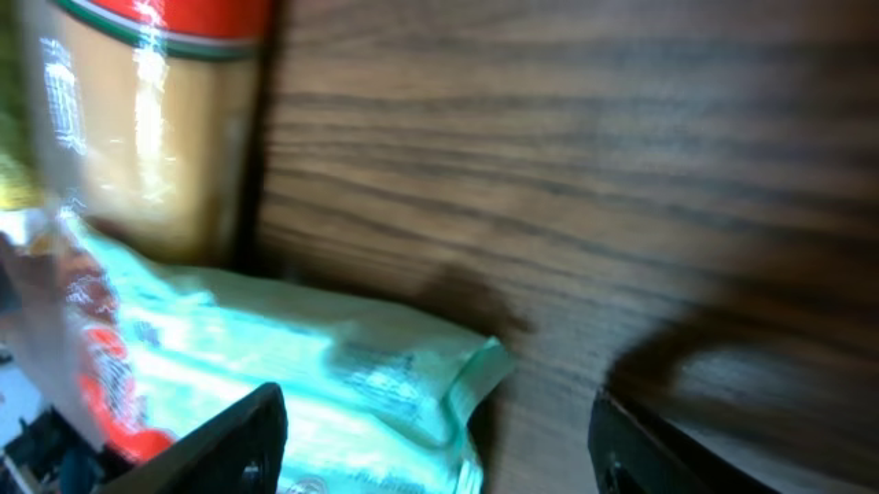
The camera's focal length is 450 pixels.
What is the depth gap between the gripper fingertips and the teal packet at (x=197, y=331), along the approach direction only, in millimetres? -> Roughly 33 millimetres.
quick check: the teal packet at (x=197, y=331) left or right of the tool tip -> Going by the photo, left.
